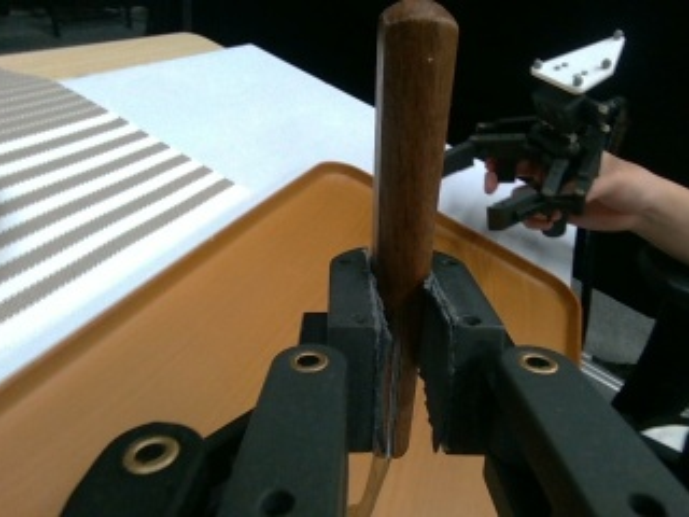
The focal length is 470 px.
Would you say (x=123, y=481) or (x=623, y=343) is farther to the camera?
(x=623, y=343)

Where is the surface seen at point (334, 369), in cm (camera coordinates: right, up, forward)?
(-0.1, -1.6, 6.9)

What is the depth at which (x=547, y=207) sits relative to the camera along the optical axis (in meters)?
0.351

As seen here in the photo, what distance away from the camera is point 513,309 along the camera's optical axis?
0.381 m

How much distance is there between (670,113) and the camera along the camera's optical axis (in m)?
0.915

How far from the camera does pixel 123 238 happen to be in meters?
0.306

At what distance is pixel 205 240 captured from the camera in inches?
12.17

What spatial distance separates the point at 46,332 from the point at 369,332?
227 mm

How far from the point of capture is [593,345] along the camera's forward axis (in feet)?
4.908

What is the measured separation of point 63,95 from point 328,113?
277 mm

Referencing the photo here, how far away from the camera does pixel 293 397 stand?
2.44 inches

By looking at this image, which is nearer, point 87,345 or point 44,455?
point 44,455

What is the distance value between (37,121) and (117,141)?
5.9 centimetres

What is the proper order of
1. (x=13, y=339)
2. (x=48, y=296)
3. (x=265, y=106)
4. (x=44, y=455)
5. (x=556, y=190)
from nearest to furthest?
(x=44, y=455) → (x=13, y=339) → (x=48, y=296) → (x=556, y=190) → (x=265, y=106)

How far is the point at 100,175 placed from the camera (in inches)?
13.61

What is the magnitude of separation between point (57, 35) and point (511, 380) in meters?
2.634

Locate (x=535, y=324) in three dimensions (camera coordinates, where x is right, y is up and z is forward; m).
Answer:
(0.155, -0.054, 0.377)

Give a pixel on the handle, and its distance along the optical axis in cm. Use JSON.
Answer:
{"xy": [410, 141], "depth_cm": 8.0}
